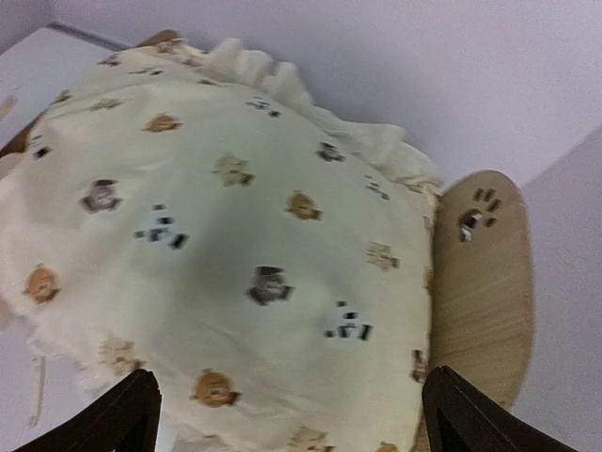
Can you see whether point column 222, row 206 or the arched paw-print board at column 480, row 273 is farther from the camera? arched paw-print board at column 480, row 273
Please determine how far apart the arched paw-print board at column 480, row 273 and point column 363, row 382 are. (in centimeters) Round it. 17
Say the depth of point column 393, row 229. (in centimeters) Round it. 30
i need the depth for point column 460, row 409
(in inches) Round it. 3
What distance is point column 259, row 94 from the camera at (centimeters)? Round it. 32
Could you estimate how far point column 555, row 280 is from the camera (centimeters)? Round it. 40
